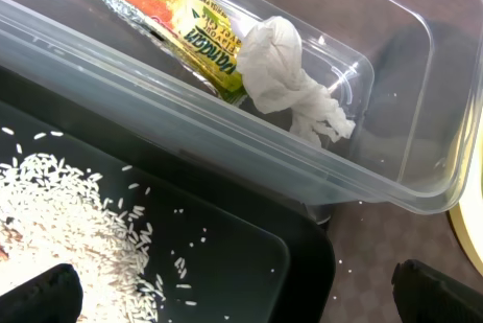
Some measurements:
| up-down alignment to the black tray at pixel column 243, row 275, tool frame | Down 8.5 cm. |
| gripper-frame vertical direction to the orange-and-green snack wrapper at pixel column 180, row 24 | Up. |
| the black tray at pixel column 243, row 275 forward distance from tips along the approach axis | 8.8 cm. |
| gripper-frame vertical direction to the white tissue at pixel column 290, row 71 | Up. |
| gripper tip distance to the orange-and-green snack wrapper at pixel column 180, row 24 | 18.8 cm. |
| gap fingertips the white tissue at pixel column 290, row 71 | 13.7 cm. |
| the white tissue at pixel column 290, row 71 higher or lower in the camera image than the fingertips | Higher. |
